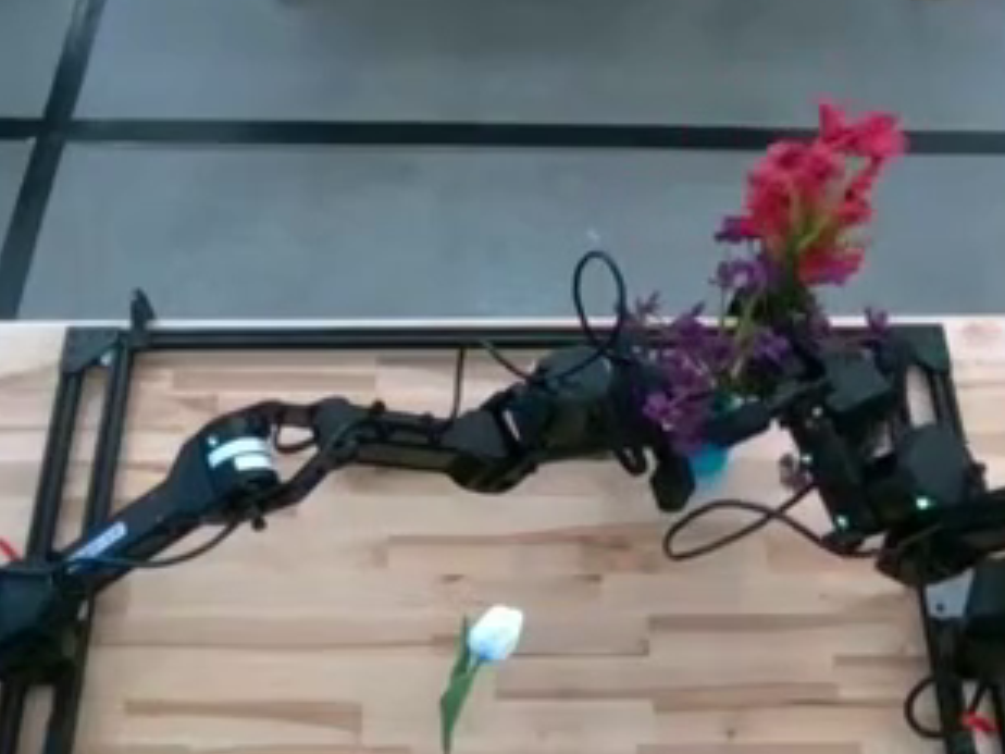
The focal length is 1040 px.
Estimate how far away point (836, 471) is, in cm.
85.5
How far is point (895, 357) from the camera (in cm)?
86.9
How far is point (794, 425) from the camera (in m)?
0.876
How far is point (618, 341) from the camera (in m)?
1.044
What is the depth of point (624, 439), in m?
1.007
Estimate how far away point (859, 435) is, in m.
0.855
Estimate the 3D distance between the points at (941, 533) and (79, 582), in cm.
71.8
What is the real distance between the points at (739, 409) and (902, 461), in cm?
13.0
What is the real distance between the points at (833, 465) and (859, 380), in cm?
8.2
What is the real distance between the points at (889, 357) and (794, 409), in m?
0.090
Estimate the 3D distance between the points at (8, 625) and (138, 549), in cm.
14.2
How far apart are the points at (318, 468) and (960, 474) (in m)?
0.500
